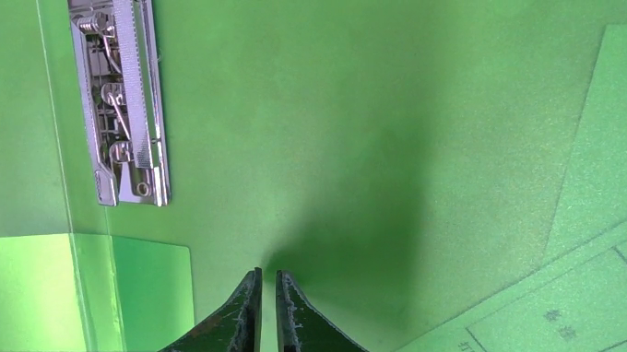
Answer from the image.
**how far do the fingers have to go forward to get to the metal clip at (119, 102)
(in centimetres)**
Approx. 5.2 cm.

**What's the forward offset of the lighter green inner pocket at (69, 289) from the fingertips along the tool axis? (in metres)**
I'd say 0.024 m.

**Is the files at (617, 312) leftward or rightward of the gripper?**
The answer is right.

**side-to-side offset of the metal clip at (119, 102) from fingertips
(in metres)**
0.057 m left, roughly.

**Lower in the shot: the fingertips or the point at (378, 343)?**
The point at (378, 343) is lower in the shot.

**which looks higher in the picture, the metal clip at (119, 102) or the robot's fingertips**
The metal clip at (119, 102) is higher in the picture.

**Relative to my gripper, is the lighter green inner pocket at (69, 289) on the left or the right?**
Pretty sure it's left.

